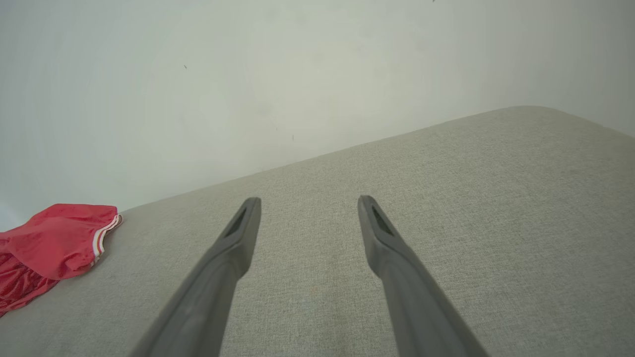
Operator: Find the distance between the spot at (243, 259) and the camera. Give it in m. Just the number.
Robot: 0.088
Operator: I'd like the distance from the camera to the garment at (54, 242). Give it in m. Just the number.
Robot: 0.364
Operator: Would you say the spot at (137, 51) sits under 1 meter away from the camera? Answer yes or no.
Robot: yes
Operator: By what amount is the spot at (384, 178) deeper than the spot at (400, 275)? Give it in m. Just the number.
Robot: 0.262
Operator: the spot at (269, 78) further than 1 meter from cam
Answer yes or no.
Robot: no
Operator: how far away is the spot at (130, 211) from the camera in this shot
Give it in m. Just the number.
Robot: 0.558
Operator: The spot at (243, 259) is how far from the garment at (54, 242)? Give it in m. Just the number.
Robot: 0.481
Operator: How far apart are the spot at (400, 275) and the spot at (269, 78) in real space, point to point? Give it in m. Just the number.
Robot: 0.614
